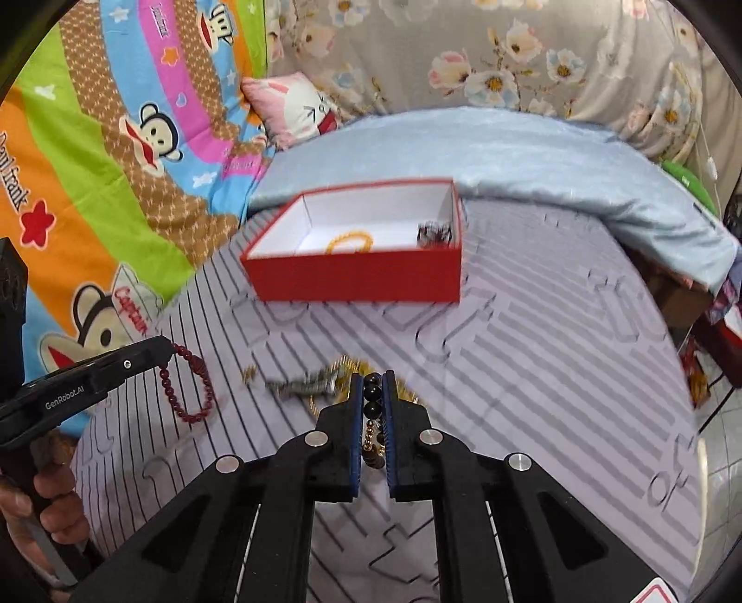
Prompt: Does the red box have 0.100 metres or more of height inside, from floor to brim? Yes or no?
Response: No

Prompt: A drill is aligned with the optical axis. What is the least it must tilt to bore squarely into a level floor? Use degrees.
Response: 48

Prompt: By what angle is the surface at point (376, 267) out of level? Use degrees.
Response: 88

